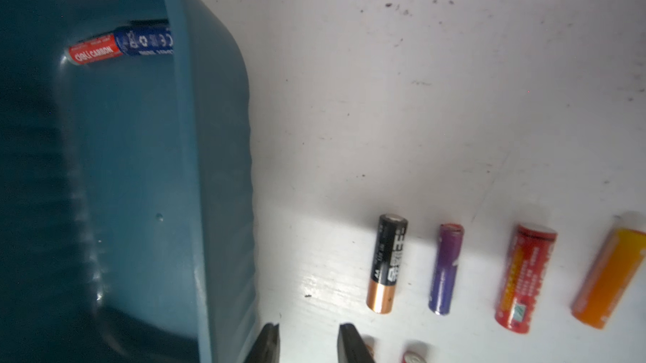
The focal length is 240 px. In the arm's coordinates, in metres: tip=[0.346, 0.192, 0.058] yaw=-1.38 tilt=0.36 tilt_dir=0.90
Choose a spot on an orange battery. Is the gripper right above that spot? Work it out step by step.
Orange battery: pixel (587, 309)
Spot straight below the gripper: (323, 275)
Offset right in the image ≈ 0.120 m
Offset up in the image ≈ 0.003 m
Image right, in the arm's axes = (cos(yaw), sin(yaw)) = (cos(-1.38), sin(-1.38)) = (0.190, -0.982)
Image up, in the arm's axes = (-sin(yaw), cos(yaw)) = (0.982, 0.190)
Move = offset right × image right + offset up × image up = 0.120 × (0.190, -0.982) + 0.003 × (0.982, 0.190) = (0.026, -0.117) m
New position = tip + move = (0.346, 0.192) + (0.026, -0.117) = (0.372, 0.075) m
Distance to move = √(0.026² + (-0.117)²) = 0.120 m
Lined up (within 0.02 m)? 0.120 ≥ 0.02, so no
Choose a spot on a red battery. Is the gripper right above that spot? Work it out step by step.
Red battery: pixel (535, 237)
Spot straight below the gripper: (323, 275)
Offset right in the image ≈ 0.092 m
Offset up in the image ≈ 0.034 m
Image right, in the arm's axes = (cos(yaw), sin(yaw)) = (cos(-1.38), sin(-1.38)) = (0.190, -0.982)
Image up, in the arm's axes = (-sin(yaw), cos(yaw)) = (0.982, 0.190)
Move = offset right × image right + offset up × image up = 0.092 × (0.190, -0.982) + 0.034 × (0.982, 0.190) = (0.051, -0.084) m
New position = tip + move = (0.346, 0.192) + (0.051, -0.084) = (0.397, 0.108) m
Distance to move = √(0.051² + (-0.084)²) = 0.098 m
Lined up (within 0.02 m)? 0.098 ≥ 0.02, so no
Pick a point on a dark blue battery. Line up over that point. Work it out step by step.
Dark blue battery: pixel (143, 39)
Spot straight below the gripper: (323, 275)
Offset right in the image ≈ -0.102 m
Offset up in the image ≈ 0.122 m
Image right, in the arm's axes = (cos(yaw), sin(yaw)) = (cos(-1.38), sin(-1.38)) = (0.190, -0.982)
Image up, in the arm's axes = (-sin(yaw), cos(yaw)) = (0.982, 0.190)
Move = offset right × image right + offset up × image up = -0.102 × (0.190, -0.982) + 0.122 × (0.982, 0.190) = (0.100, 0.123) m
New position = tip + move = (0.346, 0.192) + (0.100, 0.123) = (0.446, 0.315) m
Distance to move = √(0.100² + 0.123²) = 0.159 m
Lined up before moving (within 0.02 m)? 0.159 ≥ 0.02, so no
